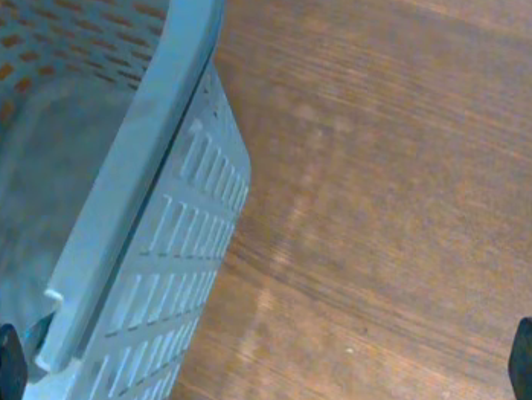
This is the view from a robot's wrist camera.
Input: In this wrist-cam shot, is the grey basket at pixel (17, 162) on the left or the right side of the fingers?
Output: left
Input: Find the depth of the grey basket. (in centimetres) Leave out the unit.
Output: 44.0
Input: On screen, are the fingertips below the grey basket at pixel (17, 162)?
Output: yes
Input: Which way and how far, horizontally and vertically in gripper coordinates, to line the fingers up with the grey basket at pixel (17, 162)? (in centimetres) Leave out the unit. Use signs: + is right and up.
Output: [-22.7, -11.3]
